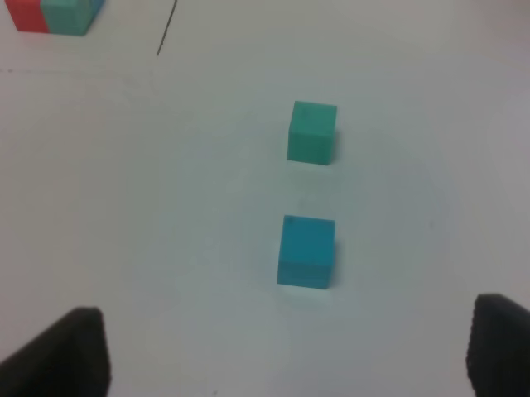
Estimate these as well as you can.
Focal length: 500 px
Robot, is the blue cube seen at (306, 262) under 30 in from your finger tips? (Y/N) Y.
Say whether the teal-green cube seen at (311, 130) is left of the gripper. (Y/N) N.
Given the gripper's current pointing direction, how far ahead of the fingertips is the teal-green cube seen at (311, 130) (inches)? Digits only. 13.9
